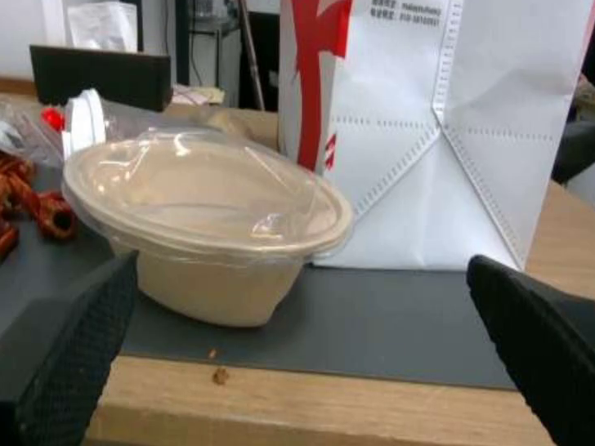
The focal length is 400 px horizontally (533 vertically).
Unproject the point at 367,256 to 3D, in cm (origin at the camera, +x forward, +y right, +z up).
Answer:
(34.7, 5.9, -2.3)

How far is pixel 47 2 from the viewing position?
730mm

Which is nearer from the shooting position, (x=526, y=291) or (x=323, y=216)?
(x=526, y=291)

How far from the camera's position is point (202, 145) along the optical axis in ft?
1.107

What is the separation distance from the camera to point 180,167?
329 mm

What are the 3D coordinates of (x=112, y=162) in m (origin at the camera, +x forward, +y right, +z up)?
(0.307, -0.149, 0.037)

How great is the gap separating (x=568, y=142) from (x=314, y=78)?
1749 millimetres

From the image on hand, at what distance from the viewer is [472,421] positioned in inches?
9.00

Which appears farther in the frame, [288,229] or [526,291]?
[288,229]

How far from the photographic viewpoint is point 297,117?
1.260 ft

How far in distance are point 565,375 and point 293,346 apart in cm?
18.8

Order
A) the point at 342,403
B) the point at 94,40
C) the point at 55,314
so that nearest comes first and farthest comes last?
the point at 55,314 < the point at 342,403 < the point at 94,40

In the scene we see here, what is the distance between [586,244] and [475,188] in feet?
0.649

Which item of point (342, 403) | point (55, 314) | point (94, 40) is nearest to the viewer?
point (55, 314)

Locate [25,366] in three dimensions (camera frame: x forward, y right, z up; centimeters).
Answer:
(6.9, -5.1, -2.0)

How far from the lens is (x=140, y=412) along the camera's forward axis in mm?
208

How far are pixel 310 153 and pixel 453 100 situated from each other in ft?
0.387

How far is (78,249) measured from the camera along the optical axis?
32.9 centimetres

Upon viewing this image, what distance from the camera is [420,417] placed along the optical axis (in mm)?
227

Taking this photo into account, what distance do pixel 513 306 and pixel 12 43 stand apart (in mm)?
930

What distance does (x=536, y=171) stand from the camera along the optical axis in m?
0.343

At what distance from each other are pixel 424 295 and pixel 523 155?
0.119 meters
